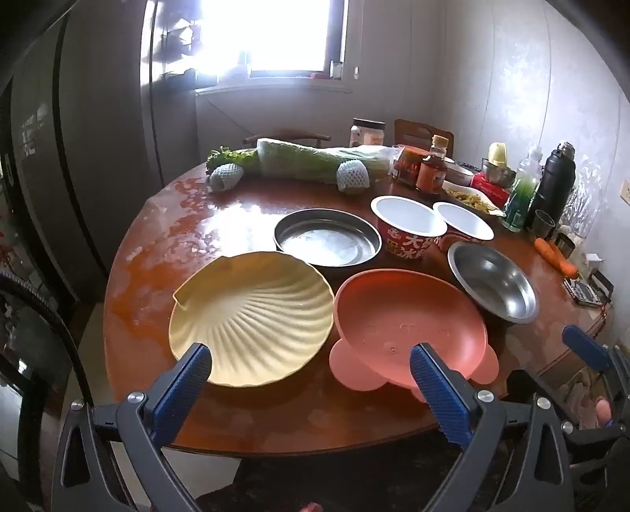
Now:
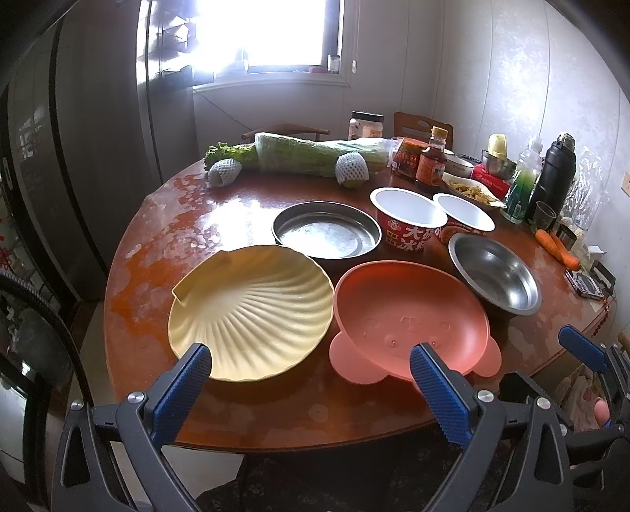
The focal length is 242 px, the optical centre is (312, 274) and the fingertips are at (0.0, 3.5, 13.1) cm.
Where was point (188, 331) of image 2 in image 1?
[188, 335]
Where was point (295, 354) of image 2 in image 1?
[296, 360]
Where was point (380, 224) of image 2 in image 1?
[380, 232]
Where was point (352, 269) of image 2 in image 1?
[353, 276]
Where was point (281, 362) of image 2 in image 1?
[281, 368]
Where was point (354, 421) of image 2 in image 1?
[354, 426]
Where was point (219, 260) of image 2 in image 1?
[219, 265]
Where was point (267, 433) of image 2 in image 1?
[267, 437]
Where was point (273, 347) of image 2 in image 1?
[273, 354]
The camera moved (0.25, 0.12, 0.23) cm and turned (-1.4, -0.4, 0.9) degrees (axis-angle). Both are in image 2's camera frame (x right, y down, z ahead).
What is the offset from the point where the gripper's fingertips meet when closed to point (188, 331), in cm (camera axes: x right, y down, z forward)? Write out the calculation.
Same point in image 1: (188, 335)
Lens distortion: too large to triangulate
Depth by eye: about 18.5 cm
Right of the camera: about -10.8 cm
Down from the camera: about 4.9 cm
Offset = (right, down, depth) - fingertips = (-10.8, 4.9, 18.5) - (0.0, 3.5, 13.1) = (-10.8, 1.4, 5.4) cm
Between the fingers? no
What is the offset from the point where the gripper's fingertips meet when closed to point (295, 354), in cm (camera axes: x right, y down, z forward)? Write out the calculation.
Same point in image 1: (296, 360)
Lens distortion: small
Without the rotation = (296, 360) rotated by (1.4, 0.4, -0.9) degrees = (299, 354)
Disparity in x = 299 - 295 = 4 px, too small to triangulate
Depth by eye: about 17.7 cm
Right of the camera: about -1.3 cm
Down from the camera: about 6.1 cm
Offset = (right, down, depth) - fingertips = (-1.3, 6.1, 17.7) - (0.0, 3.5, 13.1) = (-1.3, 2.6, 4.6) cm
Between the fingers? no
